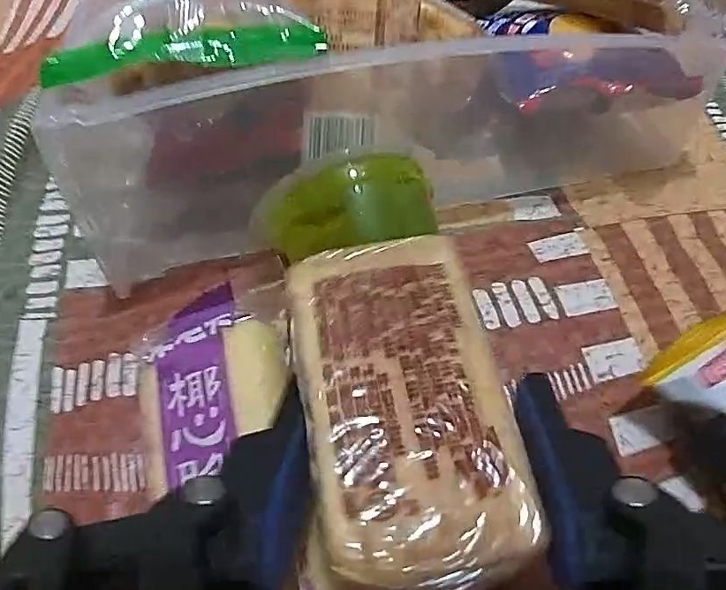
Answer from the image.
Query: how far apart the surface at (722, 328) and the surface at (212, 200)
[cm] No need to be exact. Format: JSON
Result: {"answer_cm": 15}
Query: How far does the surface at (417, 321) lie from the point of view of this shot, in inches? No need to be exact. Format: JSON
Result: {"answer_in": 4}
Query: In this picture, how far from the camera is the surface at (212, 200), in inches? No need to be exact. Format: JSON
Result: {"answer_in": 6}
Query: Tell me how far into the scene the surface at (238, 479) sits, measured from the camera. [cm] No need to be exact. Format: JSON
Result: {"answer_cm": 9}
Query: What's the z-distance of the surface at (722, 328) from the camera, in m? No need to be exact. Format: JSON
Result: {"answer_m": 0.12}
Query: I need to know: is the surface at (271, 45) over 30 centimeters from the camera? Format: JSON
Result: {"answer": false}
